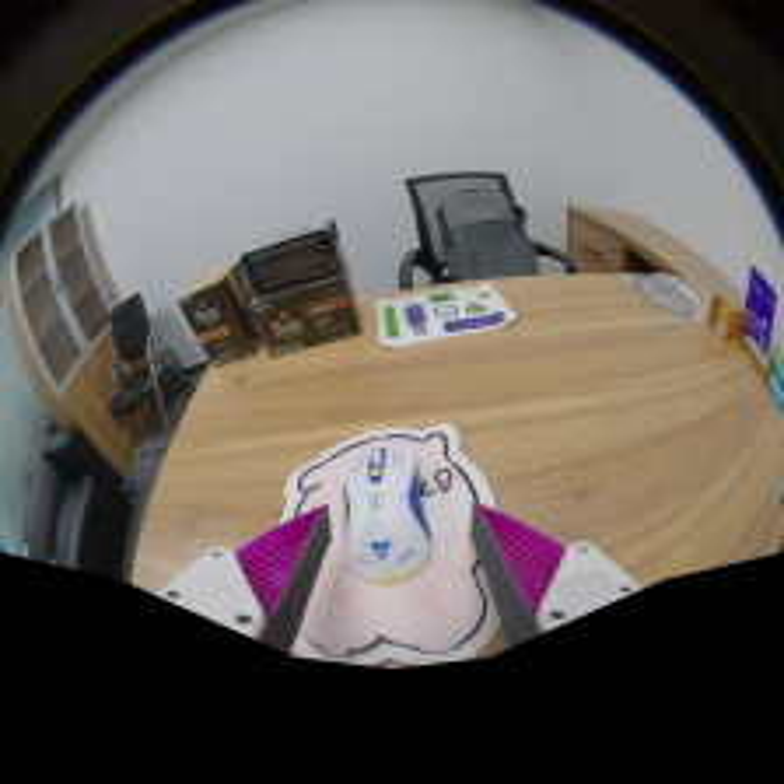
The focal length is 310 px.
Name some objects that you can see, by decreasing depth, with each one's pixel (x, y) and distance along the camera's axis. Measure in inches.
wooden drawer cabinet: [589, 250], 37.6 in
black office chair: [470, 225], 37.0 in
sticker sheet: [439, 313], 18.2 in
brown cardboard box: [288, 320], 16.9 in
brown cardboard box: [215, 309], 16.4 in
white computer mouse: [386, 530], 8.1 in
sticker sheet: [449, 614], 6.6 in

